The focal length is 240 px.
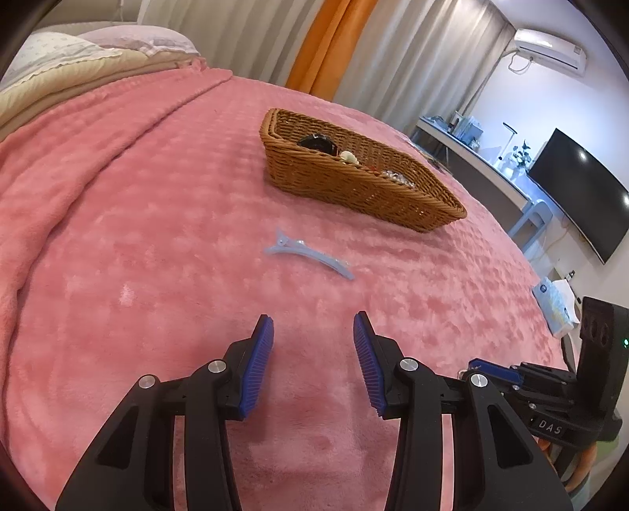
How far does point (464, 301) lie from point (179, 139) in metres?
0.42

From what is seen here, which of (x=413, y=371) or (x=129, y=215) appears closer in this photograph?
(x=413, y=371)

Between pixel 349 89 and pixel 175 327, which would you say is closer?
pixel 175 327

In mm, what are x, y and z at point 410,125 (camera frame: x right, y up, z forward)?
(938, 1316, 1977)

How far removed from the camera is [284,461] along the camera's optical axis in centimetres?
8.7

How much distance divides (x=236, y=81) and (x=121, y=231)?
1.08 meters

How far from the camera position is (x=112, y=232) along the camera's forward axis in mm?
134

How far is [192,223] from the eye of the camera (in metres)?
0.17

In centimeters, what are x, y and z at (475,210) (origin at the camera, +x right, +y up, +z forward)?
(52.3, 16.2, 64.9)

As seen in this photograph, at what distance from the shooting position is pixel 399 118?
1.92m

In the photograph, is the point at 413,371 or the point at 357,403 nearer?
the point at 413,371

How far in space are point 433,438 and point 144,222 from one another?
0.696 ft

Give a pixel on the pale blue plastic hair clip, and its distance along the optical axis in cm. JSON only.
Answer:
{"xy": [307, 254], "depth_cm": 19.4}

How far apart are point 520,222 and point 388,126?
105.6 cm

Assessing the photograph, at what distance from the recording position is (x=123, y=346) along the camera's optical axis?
92mm

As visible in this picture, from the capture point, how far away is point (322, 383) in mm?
126

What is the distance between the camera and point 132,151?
209 millimetres

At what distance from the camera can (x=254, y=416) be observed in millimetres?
99
